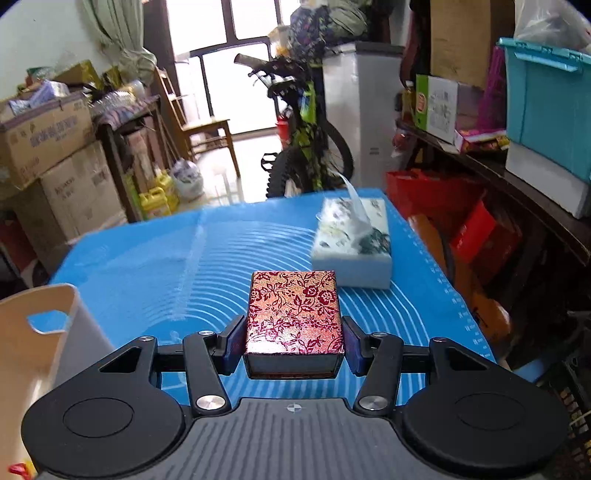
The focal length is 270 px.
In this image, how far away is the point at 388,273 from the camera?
294 millimetres

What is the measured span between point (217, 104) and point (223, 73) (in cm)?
36.2

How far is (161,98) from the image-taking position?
1441 mm

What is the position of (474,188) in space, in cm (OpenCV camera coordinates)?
(62.1, -24.9, 79.2)

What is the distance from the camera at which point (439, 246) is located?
1.879ft

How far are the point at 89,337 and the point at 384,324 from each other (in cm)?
28.6

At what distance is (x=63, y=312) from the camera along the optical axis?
0.668 feet

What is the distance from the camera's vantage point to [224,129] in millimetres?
1673

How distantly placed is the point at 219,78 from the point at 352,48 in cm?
198.2

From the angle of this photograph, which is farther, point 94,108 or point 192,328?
point 94,108

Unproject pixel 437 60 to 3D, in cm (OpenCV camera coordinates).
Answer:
(50.1, -71.0, 68.9)

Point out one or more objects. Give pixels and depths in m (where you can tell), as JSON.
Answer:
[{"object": "tissue box", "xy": [352, 243], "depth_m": 0.297}, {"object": "floral box", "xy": [293, 314], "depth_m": 0.131}, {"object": "blue mat", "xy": [147, 266], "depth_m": 0.400}, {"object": "cream bin", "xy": [40, 332]}, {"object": "bicycle", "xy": [306, 147]}]

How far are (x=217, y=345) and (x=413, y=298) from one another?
26.0cm

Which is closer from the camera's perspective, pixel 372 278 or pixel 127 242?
pixel 372 278

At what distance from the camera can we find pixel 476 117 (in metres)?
0.647

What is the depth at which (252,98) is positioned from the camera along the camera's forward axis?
2.604m

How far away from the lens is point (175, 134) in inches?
65.26

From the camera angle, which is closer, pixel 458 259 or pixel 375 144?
pixel 458 259
